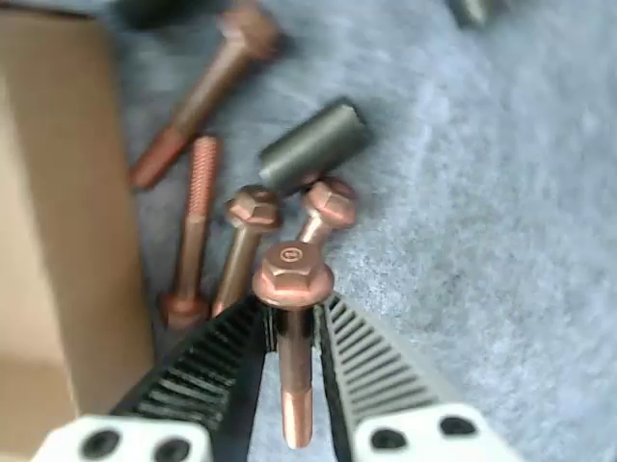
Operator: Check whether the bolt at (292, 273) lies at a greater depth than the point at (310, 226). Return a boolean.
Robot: false
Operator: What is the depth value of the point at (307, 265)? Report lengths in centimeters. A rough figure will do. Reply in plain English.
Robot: The camera is separated from the point at (307, 265) by 12cm.
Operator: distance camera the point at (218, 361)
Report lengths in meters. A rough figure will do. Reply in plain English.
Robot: The distance between the lens and the point at (218, 361) is 0.10m.
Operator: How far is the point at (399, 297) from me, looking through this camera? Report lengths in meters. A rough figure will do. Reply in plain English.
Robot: The distance from the camera to the point at (399, 297) is 0.17m.
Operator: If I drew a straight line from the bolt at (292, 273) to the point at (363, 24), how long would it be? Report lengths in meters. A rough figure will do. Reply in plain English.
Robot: Measured in 3D, the distance from the bolt at (292, 273) to the point at (363, 24) is 0.08m.
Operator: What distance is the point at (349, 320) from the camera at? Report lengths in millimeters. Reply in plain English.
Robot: Measured from the camera, the point at (349, 320) is 111mm away.
